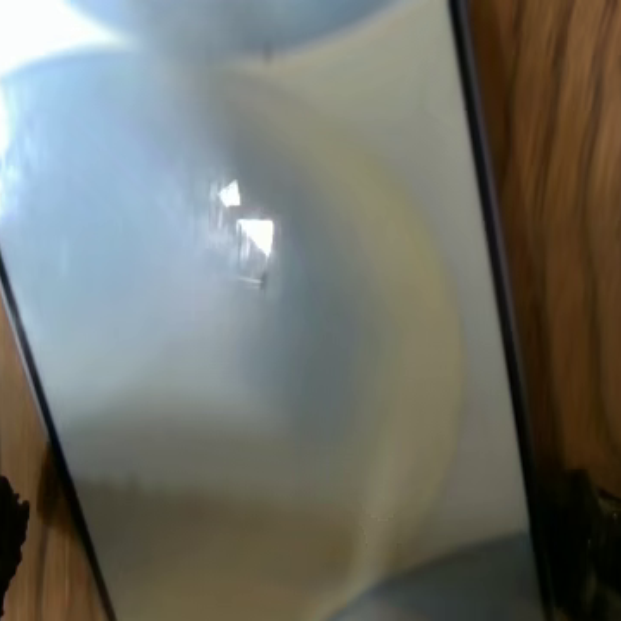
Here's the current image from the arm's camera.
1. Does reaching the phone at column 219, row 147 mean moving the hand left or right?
left
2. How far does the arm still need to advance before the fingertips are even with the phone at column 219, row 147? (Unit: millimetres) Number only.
19
